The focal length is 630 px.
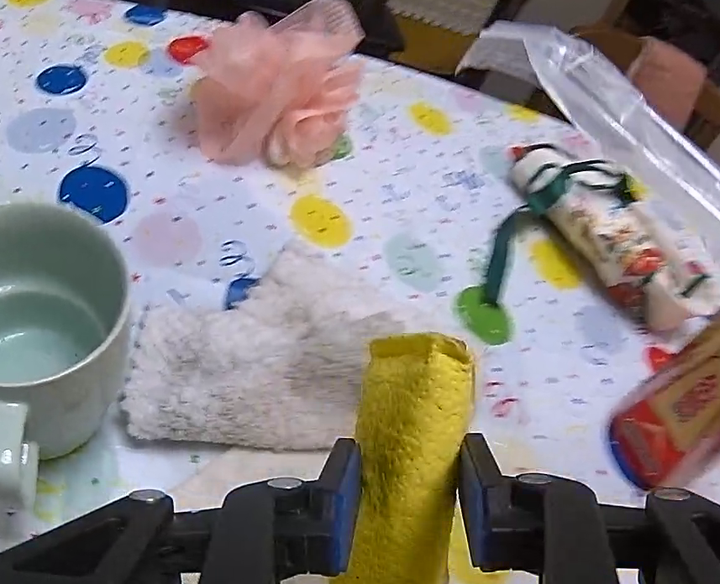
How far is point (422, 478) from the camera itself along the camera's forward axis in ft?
0.44

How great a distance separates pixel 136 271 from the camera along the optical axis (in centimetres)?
32.2

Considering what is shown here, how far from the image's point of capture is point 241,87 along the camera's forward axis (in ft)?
1.22

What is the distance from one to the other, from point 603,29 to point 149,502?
1.14 meters

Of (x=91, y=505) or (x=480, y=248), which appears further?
(x=480, y=248)

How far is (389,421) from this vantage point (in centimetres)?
14.4

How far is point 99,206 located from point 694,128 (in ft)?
3.96

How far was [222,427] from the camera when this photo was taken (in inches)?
10.23

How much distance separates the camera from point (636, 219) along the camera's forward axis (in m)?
0.51

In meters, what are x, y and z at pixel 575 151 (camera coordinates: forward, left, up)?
(0.614, -0.220, 0.147)

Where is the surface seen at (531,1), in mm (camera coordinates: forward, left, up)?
(1978, -582, 1021)

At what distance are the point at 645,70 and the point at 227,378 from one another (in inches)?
42.62

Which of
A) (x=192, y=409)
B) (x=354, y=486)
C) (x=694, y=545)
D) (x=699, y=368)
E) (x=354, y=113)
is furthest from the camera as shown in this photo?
(x=354, y=113)

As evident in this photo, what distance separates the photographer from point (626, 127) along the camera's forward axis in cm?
14.7

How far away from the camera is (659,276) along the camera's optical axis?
41.5 cm

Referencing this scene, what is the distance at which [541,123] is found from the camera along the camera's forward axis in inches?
24.84

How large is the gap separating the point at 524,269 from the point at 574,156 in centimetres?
17.7

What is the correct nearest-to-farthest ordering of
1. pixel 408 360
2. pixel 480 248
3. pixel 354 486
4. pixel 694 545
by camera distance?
pixel 694 545, pixel 354 486, pixel 408 360, pixel 480 248

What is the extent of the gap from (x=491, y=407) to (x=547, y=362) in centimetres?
6.2

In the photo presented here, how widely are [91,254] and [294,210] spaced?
179mm

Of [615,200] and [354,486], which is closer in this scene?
[354,486]

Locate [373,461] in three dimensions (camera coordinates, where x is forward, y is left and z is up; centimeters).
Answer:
(14.1, -0.3, -3.9)

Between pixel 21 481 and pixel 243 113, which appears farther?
pixel 243 113
